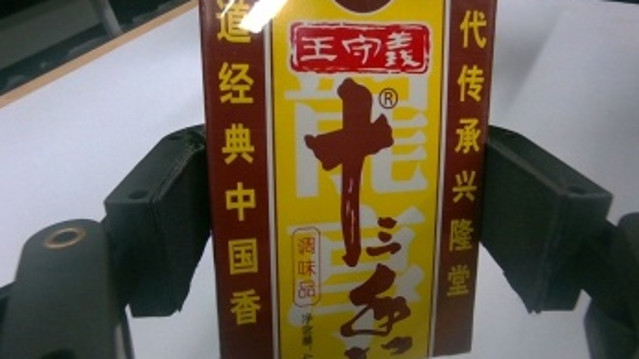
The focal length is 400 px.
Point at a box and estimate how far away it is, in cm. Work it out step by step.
Location: (348, 39)
Opposite edges: (210, 170), (481, 170)
Size in pixels = 481 - 210 = 271 px
Actual size ≈ 6.2 cm
Distance = focal length * actual size / size in pixels = 400 * 6.2 / 271 = 9.2 cm
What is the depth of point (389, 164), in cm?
9.0
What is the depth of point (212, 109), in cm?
8.2
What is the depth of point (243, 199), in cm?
8.6
